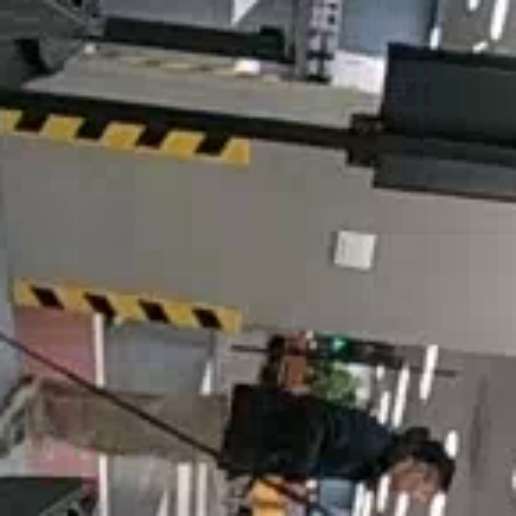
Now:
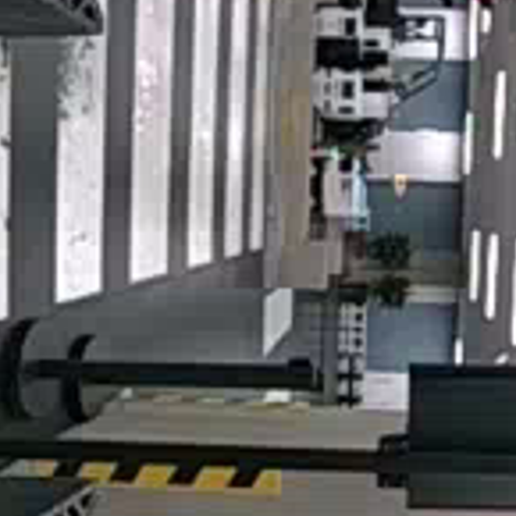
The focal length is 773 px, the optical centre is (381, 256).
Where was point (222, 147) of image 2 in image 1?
out of view
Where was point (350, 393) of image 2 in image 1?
[320, 72]
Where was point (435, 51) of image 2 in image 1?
out of view
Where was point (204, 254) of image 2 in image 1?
out of view
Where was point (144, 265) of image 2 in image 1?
out of view
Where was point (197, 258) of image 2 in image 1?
out of view
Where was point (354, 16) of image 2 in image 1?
out of view
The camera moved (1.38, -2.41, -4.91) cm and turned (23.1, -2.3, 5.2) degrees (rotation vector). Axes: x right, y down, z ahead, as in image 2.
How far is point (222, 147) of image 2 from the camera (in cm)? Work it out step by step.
Match in image 1: out of view, so can't triangulate
Depth by eye ~ 498.8 cm
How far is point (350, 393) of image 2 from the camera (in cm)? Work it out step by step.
Match in image 1: (320, 72)
Lens distortion: small
With the camera's turn undone = (320, 72) rotated by (-23.1, 2.3, -5.2) degrees = (350, 393)
Shift in x = 350 - 350 = 0 px, too small to triangulate
Depth by eye ~ 1267.3 cm
